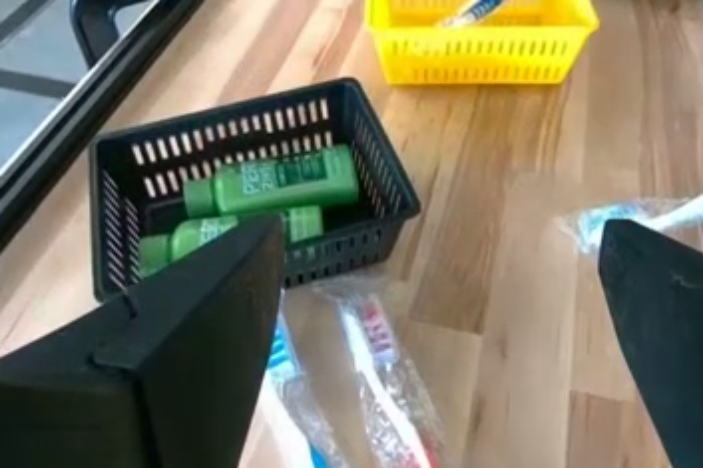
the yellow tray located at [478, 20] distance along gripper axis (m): 0.373
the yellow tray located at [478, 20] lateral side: right
